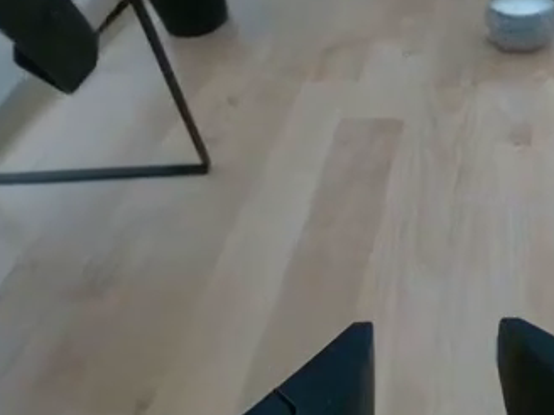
[INFO] farther target (the surface at (x=105, y=225), the surface at (x=482, y=204)): surface at (x=105, y=225)
[INFO] farther target (the surface at (x=2, y=348), the surface at (x=426, y=409)): surface at (x=2, y=348)
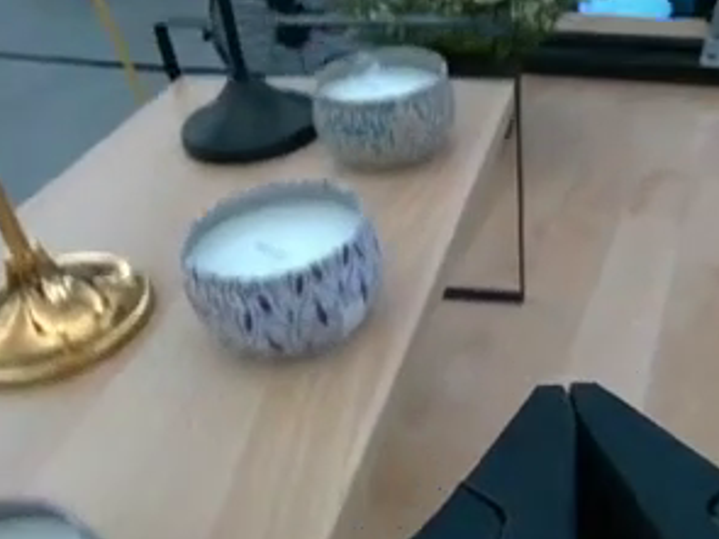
[INFO] farther target (the surface at (x=651, y=303), the surface at (x=344, y=206)): surface at (x=651, y=303)
[INFO] farther target (the surface at (x=651, y=20), the surface at (x=503, y=320)): surface at (x=651, y=20)
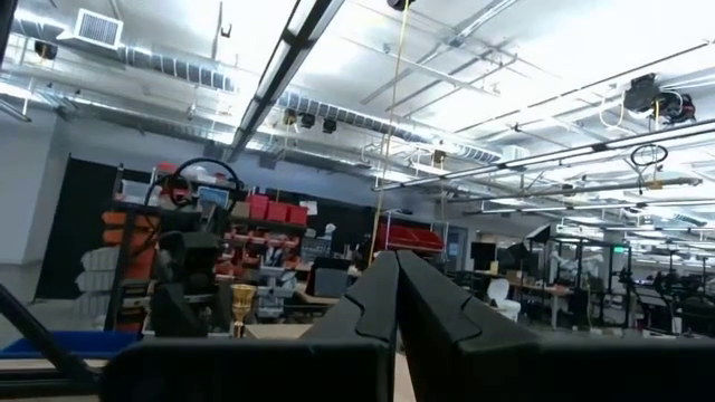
[INFO] farther target (the surface at (x=644, y=262), the surface at (x=532, y=36)): surface at (x=644, y=262)
[INFO] farther target (the surface at (x=188, y=143), the surface at (x=534, y=347)): surface at (x=188, y=143)
